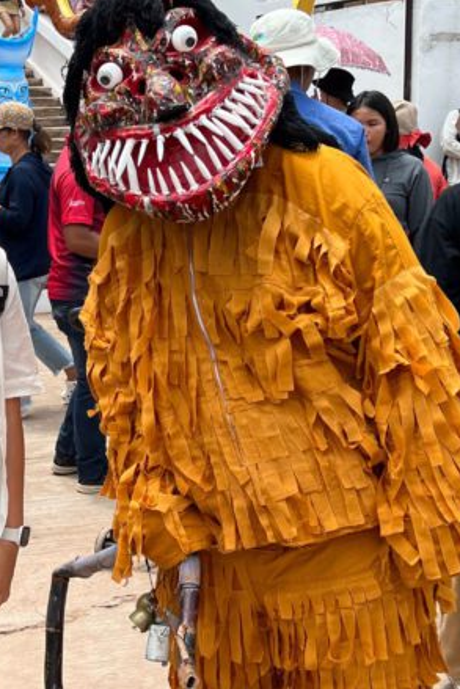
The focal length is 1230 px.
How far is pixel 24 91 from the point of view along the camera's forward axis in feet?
31.5

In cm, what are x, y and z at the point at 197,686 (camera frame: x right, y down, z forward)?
(-6, 63, 225)

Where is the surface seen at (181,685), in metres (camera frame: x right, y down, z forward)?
(-0.09, 0.63, 2.26)

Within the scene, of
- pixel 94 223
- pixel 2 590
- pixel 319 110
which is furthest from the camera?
pixel 94 223

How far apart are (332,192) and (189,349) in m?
0.38

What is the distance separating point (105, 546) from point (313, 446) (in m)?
0.53

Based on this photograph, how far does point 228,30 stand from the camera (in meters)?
2.10

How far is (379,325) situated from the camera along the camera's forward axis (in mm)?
2132

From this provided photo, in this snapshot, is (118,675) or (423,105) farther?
(423,105)

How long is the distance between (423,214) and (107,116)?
290 cm

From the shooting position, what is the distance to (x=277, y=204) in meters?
2.14

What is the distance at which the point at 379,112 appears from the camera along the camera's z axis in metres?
4.81

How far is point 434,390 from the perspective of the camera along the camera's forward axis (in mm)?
2154

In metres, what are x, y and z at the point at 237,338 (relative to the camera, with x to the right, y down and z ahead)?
(0.01, -0.01, 2.18)

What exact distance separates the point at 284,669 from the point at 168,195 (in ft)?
2.95

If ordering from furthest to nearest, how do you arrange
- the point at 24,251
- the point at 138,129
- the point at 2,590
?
the point at 24,251, the point at 2,590, the point at 138,129

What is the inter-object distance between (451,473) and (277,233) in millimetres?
516

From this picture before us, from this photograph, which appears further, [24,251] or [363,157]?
[24,251]

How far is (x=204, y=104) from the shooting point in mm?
2028

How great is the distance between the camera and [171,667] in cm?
240

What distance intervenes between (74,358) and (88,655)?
6.24ft

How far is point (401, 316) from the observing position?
213 centimetres

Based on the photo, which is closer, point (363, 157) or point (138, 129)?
point (138, 129)
